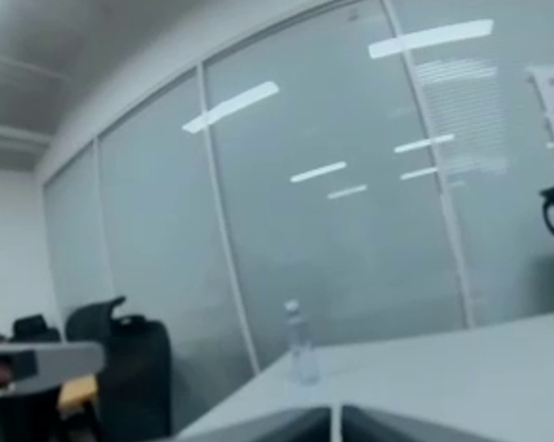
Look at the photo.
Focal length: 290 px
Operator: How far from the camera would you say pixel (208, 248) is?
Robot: roughly 1.60 metres
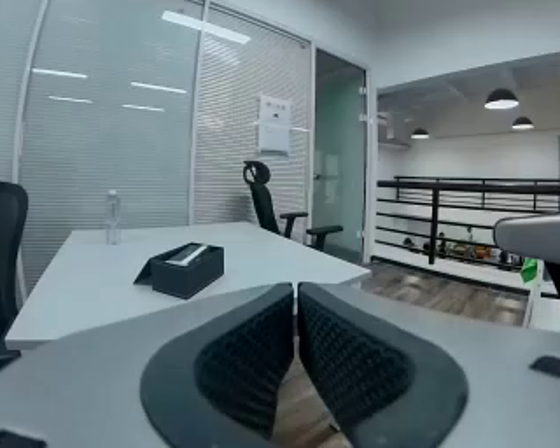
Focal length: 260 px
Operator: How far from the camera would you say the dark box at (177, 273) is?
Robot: roughly 0.69 metres
